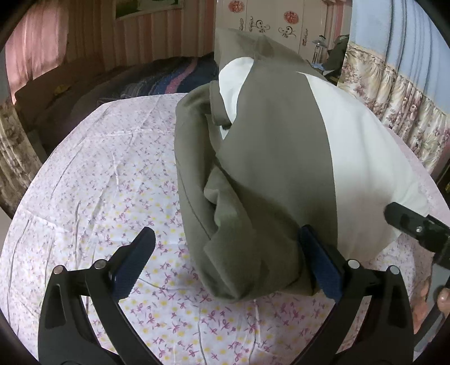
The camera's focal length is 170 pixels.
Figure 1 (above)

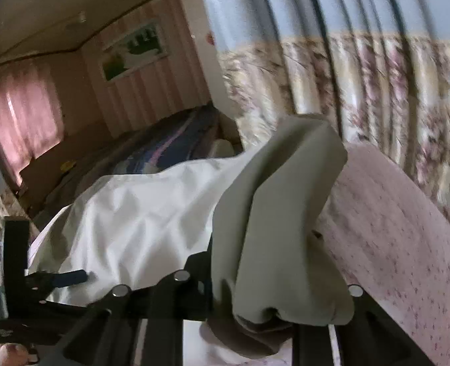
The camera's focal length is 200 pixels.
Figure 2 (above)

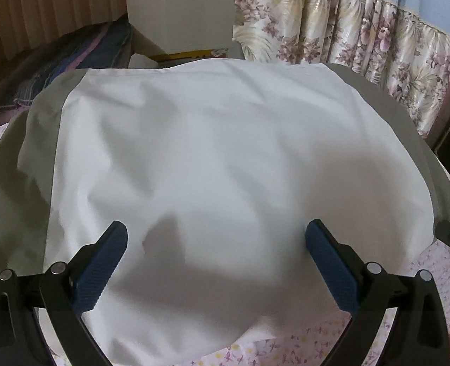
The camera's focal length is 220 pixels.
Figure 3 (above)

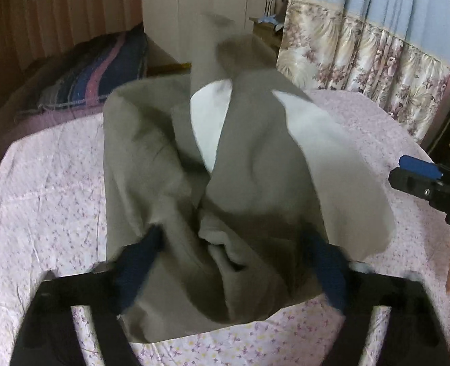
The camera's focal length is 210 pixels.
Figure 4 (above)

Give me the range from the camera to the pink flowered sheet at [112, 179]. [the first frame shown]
18.1 cm.
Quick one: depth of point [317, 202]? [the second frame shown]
6.6 cm.
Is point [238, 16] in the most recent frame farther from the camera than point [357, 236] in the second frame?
Yes.
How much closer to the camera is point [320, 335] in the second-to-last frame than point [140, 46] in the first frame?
196.5 cm.
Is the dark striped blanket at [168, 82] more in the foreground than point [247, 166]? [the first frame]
No.
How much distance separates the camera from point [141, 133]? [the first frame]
25.3 cm.
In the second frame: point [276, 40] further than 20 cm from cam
Yes.
